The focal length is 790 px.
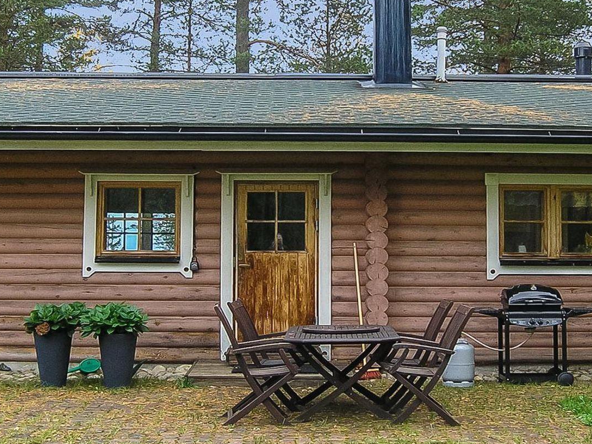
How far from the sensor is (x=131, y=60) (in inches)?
828

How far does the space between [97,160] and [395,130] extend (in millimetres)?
3240

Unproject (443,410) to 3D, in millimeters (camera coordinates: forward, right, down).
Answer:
(6088, 1145, 1460)

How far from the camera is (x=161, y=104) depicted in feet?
30.5

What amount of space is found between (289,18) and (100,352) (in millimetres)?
12862

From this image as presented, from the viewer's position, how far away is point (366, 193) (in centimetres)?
840

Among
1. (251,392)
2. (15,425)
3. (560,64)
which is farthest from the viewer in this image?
(560,64)

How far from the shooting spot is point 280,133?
7890mm

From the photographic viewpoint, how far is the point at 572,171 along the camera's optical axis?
337 inches

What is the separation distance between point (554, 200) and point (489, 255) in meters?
0.95

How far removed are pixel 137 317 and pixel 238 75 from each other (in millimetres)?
5003

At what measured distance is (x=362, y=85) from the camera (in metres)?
10.9

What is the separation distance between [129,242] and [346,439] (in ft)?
13.4

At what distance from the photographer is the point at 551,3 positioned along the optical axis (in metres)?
16.5

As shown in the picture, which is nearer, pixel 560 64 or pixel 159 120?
pixel 159 120

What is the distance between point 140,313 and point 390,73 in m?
5.14

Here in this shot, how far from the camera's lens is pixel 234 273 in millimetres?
8695

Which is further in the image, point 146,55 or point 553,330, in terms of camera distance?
point 146,55

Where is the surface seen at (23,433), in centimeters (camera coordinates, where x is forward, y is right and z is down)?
(585, -199, 155)

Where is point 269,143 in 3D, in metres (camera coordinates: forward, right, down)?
(8.00, -0.27, -0.79)

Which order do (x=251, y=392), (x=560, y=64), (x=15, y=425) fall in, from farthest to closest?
(x=560, y=64) > (x=251, y=392) > (x=15, y=425)

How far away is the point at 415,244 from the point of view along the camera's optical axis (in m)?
8.57

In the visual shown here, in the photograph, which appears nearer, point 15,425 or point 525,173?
point 15,425
